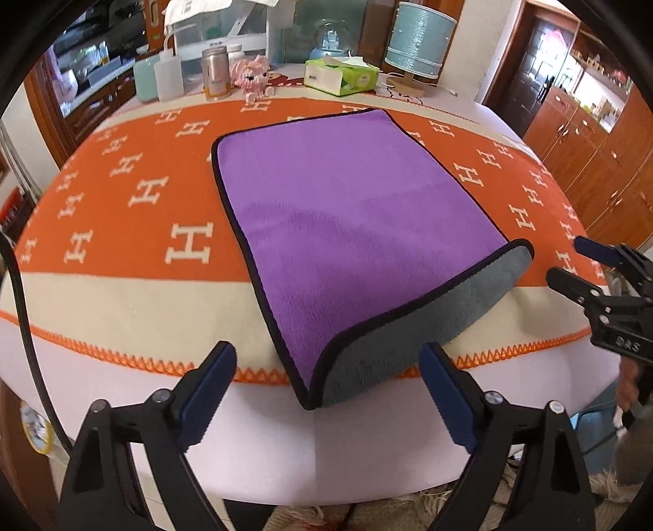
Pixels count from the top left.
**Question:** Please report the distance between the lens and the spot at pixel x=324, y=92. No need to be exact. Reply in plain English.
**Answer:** From the viewpoint of this photo, the spot at pixel x=324, y=92 is 40 centimeters away.

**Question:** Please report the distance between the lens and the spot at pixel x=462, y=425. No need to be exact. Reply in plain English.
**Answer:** From the viewpoint of this photo, the spot at pixel x=462, y=425 is 7 centimeters away.

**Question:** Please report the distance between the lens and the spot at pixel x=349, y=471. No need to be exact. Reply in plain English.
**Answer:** From the viewpoint of this photo, the spot at pixel x=349, y=471 is 14 centimeters away.

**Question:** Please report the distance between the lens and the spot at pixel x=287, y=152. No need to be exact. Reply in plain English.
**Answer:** From the viewpoint of this photo, the spot at pixel x=287, y=152 is 27 centimeters away.

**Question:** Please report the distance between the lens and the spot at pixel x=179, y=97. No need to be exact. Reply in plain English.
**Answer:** From the viewpoint of this photo, the spot at pixel x=179, y=97 is 38 centimeters away.

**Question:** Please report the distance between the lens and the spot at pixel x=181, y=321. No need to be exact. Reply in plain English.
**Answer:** From the viewpoint of this photo, the spot at pixel x=181, y=321 is 17 centimeters away.

